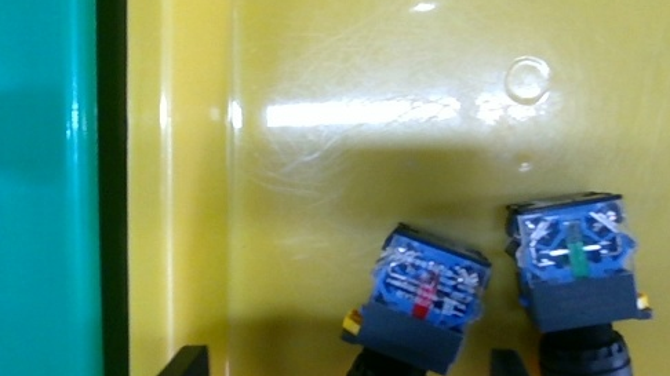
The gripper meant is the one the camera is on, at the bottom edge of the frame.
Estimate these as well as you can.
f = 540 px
- Relative to the claw's center line in the wrist camera, how far up or down is the green tray located at x=14, y=116? A rough figure will do.
- 8 centimetres up.
- How far apart are the fingertips and the yellow tray located at x=496, y=47? A rough figure will do.
- Approximately 12 centimetres.
- i need the depth for the green tray located at x=14, y=116
A rough figure will do.
- Approximately 20 centimetres.
- By how much, and which way, is the green tray located at x=14, y=116 off to the side of the gripper? A rough figure will do.
- 13 centimetres left.
